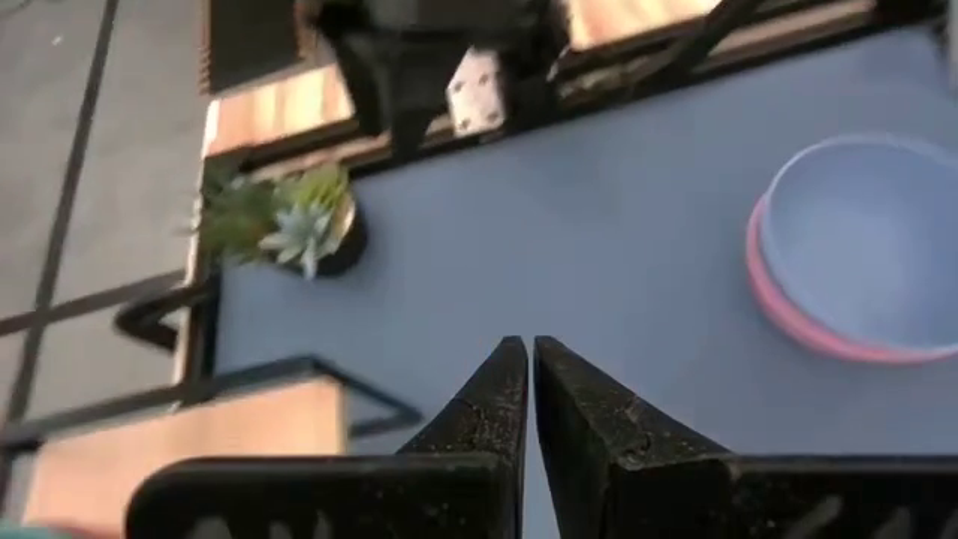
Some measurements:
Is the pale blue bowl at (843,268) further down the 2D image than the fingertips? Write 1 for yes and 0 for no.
0.
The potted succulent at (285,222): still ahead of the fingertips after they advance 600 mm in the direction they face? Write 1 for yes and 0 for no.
0
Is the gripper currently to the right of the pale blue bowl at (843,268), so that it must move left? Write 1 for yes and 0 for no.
0
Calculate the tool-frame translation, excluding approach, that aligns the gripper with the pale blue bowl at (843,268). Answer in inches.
11.0 in to the right and 2.9 in down.
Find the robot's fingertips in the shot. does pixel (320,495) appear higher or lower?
Lower.
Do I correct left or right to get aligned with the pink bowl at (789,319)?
Right.
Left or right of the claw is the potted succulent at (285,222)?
Left.
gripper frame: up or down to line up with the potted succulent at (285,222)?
Down.
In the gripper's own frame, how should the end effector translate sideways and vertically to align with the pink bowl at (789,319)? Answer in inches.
8.5 in to the right and 3.9 in down.
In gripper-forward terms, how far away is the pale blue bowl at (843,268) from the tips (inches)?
10.6 in.
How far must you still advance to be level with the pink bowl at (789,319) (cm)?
22.8 cm.
